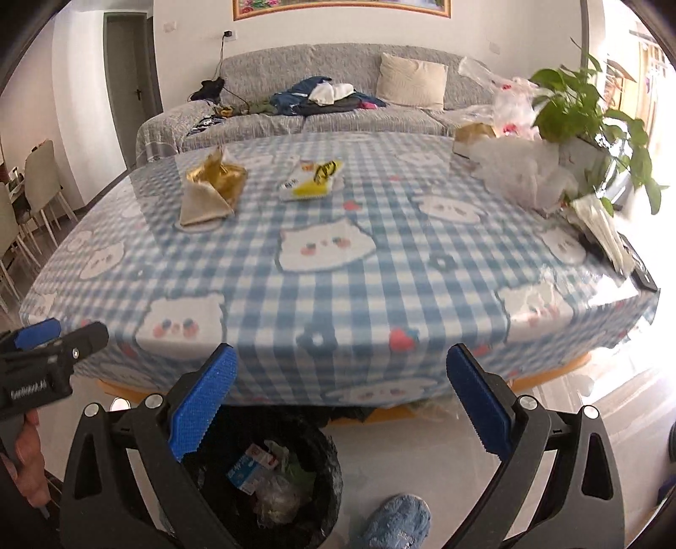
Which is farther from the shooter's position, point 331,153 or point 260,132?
point 260,132

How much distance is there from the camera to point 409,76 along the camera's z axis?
1.203 meters

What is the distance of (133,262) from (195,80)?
1990 mm

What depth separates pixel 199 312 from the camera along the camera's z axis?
20.5cm

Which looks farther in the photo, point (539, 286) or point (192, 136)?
point (192, 136)

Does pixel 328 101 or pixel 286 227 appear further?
pixel 328 101

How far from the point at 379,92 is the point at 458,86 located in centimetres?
57.5

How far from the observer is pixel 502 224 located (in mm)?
304

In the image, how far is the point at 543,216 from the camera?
32.9cm

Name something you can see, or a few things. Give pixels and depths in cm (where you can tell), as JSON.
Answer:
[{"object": "gold wrapper", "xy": [213, 188]}, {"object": "checked tablecloth", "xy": [338, 270], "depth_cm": 24.2}]

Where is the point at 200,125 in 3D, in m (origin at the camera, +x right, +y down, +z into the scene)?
(-0.776, -0.810, 1.080)

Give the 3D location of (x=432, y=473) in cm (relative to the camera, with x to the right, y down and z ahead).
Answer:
(20.1, 45.1, 44.0)

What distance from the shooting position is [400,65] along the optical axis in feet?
3.906

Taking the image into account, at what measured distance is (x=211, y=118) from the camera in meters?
1.157

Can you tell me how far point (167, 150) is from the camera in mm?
973

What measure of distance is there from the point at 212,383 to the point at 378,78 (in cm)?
178.6

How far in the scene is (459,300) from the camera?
8.43 inches

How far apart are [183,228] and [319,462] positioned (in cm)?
36.2
